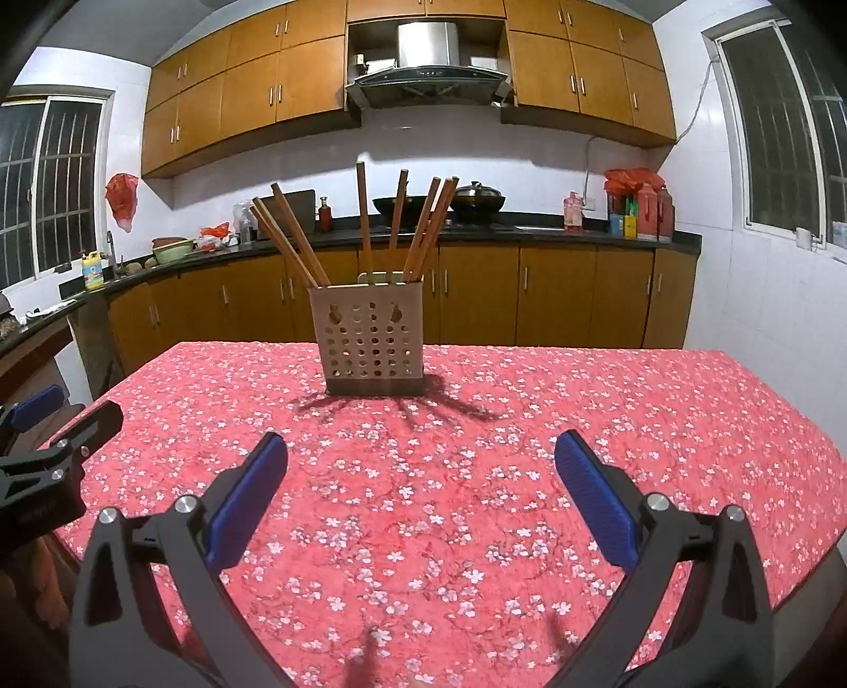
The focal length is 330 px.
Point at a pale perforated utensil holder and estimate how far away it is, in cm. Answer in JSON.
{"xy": [369, 328], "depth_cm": 36.9}
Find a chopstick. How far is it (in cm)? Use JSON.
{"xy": [307, 254], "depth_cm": 32.3}
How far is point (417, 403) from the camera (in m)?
0.385
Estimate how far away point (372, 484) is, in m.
0.264
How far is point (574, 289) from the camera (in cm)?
147.4
